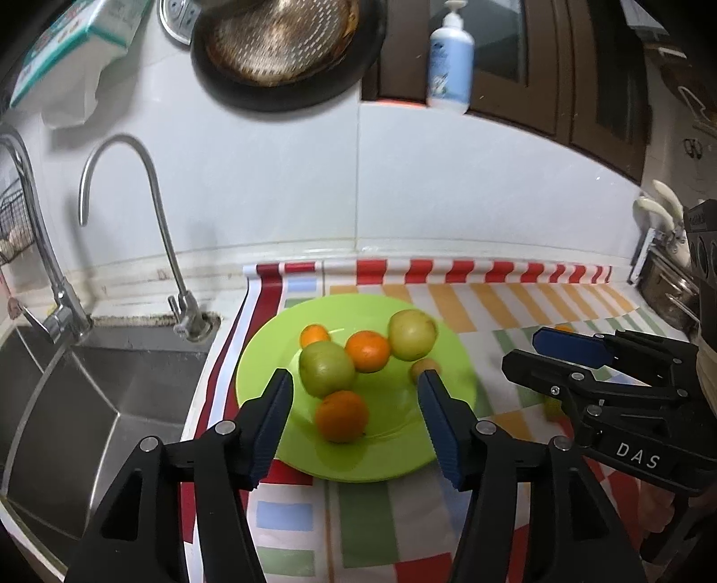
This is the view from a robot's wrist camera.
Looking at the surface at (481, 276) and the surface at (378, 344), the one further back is the surface at (481, 276).
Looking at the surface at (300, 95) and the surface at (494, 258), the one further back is the surface at (494, 258).
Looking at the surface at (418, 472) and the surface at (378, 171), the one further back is the surface at (378, 171).
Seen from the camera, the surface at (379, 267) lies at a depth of 37.3 centimeters.
